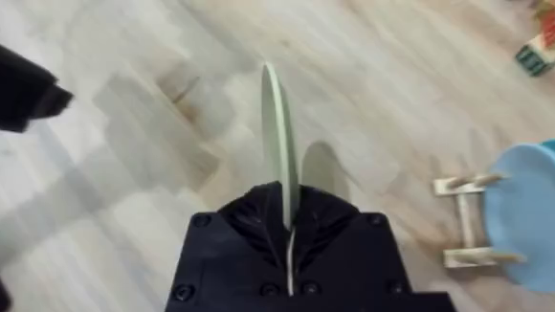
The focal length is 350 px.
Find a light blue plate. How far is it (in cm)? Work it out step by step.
Position in the image: (538, 215)
Edge pixels: (534, 144), (534, 290)
Span in pixels = 290 - 144 = 146 px
Actual span: about 11.1 cm
Depth = focal length * actual span / span in pixels = 350 * 11.1 / 146 = 26.6 cm
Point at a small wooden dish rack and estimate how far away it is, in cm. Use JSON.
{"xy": [466, 222], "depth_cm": 33.4}
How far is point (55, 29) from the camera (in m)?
0.47
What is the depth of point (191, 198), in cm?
39.4
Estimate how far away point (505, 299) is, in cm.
32.6
